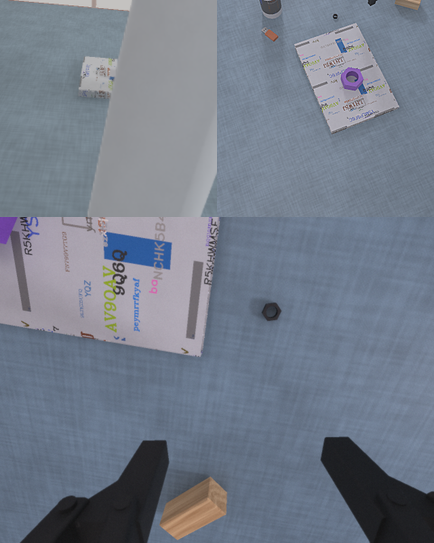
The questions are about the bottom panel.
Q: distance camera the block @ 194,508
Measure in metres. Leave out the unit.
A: 0.174
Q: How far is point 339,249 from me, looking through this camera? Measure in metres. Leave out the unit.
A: 0.124
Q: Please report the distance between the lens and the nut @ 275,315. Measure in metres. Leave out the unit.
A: 0.135
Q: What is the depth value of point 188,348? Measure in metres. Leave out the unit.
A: 0.139
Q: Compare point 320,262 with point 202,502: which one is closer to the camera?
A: point 320,262
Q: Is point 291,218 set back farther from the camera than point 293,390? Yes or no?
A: No.
